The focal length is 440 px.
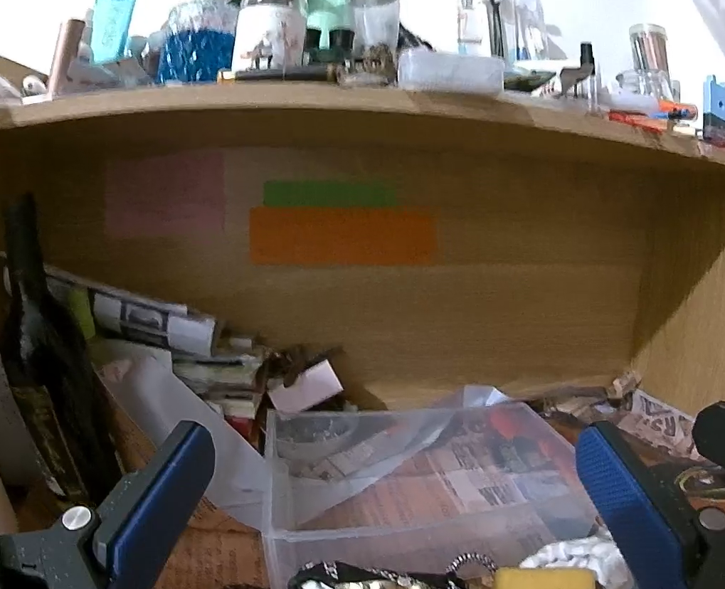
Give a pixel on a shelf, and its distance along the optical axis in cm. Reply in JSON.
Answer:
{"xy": [368, 112], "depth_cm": 25.6}

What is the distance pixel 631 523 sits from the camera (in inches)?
2.79

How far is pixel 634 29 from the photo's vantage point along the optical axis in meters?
0.41

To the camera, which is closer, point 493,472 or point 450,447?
point 493,472

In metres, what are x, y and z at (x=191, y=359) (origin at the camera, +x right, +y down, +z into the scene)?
(-0.155, 0.058, 0.371)

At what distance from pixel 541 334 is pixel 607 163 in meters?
0.24

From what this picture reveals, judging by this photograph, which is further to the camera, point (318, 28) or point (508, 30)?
point (508, 30)

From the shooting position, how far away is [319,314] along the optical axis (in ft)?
1.64

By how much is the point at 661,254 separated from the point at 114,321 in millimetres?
645

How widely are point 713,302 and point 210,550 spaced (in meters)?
0.59

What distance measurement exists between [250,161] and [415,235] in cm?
20.3

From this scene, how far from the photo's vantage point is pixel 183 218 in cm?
45.4

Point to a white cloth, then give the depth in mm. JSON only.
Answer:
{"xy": [581, 560], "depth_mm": 227}

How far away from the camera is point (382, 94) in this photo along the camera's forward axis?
0.25 metres

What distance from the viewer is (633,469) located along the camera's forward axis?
0.255 feet

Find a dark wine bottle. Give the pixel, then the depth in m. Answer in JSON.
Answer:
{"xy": [40, 353], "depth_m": 0.244}

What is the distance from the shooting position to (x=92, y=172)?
0.42 meters

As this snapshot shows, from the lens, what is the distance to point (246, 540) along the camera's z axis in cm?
31.2

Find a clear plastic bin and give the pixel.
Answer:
(282, 525)

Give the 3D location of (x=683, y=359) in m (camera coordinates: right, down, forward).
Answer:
(0.413, 0.084, 0.449)

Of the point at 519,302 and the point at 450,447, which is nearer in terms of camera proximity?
the point at 450,447
